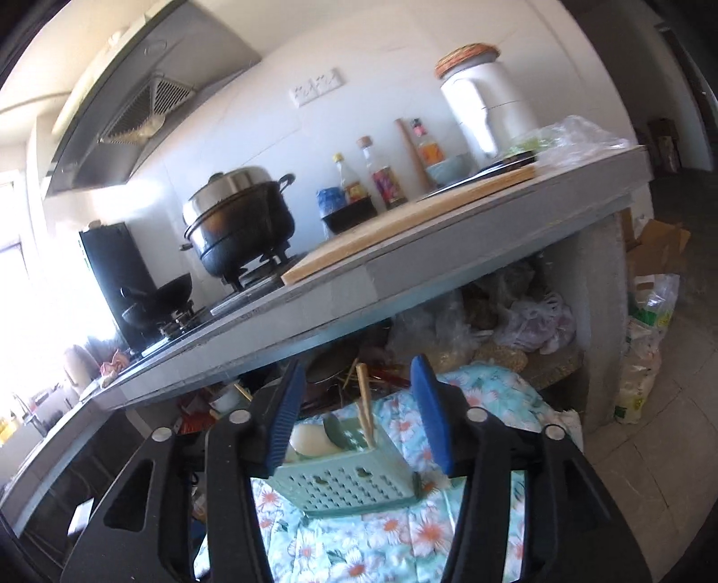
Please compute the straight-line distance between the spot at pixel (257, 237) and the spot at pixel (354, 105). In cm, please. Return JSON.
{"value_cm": 59.1}

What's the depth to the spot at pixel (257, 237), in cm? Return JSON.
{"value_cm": 59.0}

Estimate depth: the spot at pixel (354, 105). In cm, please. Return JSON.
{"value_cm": 77.6}

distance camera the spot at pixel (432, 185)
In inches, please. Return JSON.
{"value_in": 32.9}

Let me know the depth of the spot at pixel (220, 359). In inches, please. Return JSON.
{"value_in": 18.1}

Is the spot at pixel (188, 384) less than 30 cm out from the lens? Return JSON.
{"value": false}

